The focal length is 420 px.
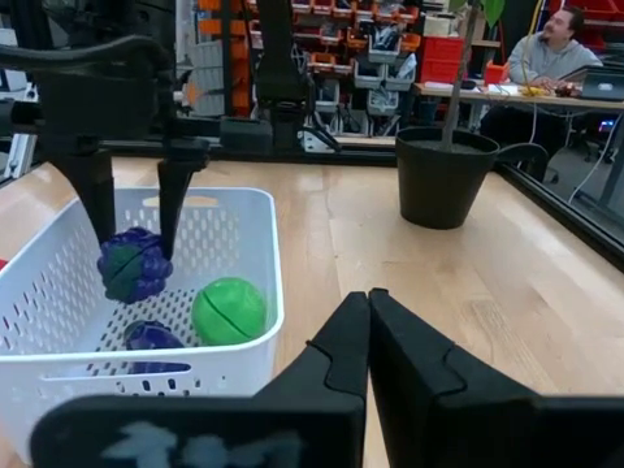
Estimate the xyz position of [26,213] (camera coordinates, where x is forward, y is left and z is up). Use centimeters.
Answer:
(47.4, 31.8, 2.3)

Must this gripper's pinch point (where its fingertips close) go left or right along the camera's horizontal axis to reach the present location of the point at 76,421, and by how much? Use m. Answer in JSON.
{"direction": "left", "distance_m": 0.033}

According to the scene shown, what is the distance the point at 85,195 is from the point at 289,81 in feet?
1.419

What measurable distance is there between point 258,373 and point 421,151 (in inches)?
13.31

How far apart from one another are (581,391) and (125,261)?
0.319 metres

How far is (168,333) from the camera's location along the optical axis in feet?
0.885

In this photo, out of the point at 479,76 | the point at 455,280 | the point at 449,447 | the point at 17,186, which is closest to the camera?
the point at 449,447

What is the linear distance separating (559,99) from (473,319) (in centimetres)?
207.4

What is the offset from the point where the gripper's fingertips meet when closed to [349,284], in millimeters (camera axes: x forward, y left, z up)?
(275, -20, -27)

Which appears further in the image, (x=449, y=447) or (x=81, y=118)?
(x=81, y=118)

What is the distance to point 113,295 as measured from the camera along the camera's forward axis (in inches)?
11.00

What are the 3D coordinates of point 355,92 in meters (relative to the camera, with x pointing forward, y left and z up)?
(2.131, -0.223, 0.719)

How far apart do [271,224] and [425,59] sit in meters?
2.011

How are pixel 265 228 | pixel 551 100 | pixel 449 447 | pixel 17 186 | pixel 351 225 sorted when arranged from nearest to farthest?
pixel 449 447
pixel 265 228
pixel 351 225
pixel 17 186
pixel 551 100

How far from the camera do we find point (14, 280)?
0.225 meters

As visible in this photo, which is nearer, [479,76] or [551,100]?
[551,100]

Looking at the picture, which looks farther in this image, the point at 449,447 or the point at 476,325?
the point at 476,325

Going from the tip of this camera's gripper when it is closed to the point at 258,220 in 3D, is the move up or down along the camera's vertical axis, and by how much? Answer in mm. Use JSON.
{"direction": "up", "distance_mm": 30}

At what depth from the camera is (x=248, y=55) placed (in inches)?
94.20

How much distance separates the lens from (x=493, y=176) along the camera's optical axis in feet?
2.253

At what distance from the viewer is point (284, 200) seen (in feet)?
1.796

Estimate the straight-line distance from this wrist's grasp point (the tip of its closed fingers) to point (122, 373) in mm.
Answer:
117

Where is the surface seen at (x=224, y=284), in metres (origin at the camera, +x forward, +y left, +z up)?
(0.293, 0.061, -0.035)

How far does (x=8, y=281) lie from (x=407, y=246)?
13.80 inches

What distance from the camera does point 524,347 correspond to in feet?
1.044

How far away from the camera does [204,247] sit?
0.354 m

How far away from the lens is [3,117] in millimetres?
240
